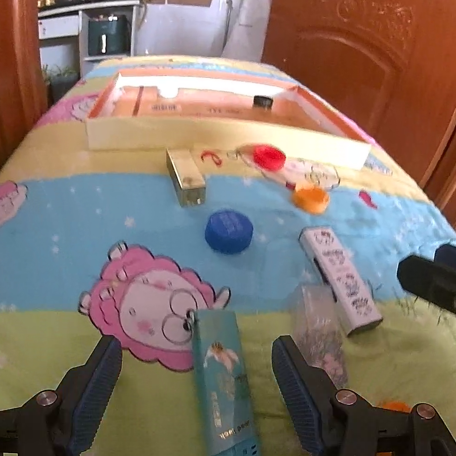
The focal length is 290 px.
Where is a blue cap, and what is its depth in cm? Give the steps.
Position in the image: (228, 233)
Edges: (206, 226), (251, 238)
Apparent size = √((251 - 206)² + (238 - 226)²) = 47 px
Real size ≈ 2.9 cm
Distance from the camera = focal length · real size / apparent size = 290 · 2.9 / 47 = 17.9 cm
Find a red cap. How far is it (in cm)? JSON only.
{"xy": [267, 157], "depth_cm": 25.9}
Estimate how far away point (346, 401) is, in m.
0.071
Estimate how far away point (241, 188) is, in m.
0.223
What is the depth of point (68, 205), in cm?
19.1
